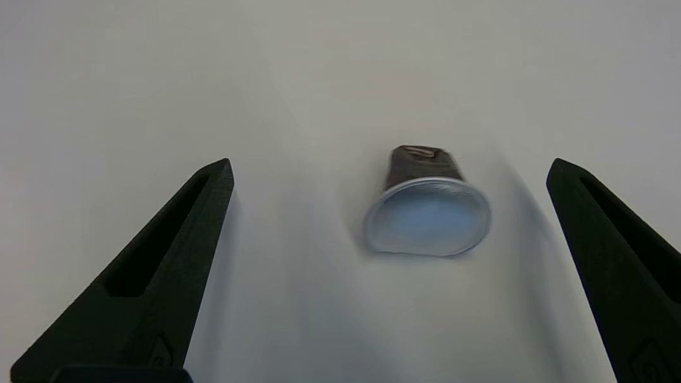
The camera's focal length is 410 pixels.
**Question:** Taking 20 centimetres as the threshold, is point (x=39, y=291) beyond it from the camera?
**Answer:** No.

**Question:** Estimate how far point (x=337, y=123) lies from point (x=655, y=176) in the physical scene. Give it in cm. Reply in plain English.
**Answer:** It comes to 14.0 centimetres.

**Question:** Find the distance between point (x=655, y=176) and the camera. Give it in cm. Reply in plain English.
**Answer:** It's 17.4 centimetres away.

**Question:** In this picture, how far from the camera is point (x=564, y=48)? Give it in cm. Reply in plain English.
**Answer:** Point (x=564, y=48) sits about 20.9 centimetres away.

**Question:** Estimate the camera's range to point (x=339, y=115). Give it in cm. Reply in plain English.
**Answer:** 18.7 centimetres.

